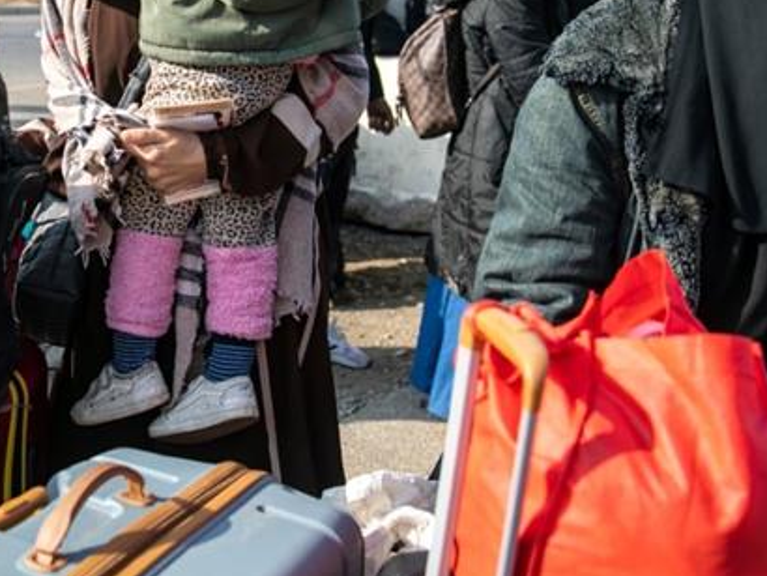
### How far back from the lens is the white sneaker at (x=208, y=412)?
1.45 m

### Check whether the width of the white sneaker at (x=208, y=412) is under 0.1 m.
yes

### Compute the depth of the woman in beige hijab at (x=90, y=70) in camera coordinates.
1.53 m

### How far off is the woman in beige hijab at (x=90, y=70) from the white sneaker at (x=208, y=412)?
0.43 m

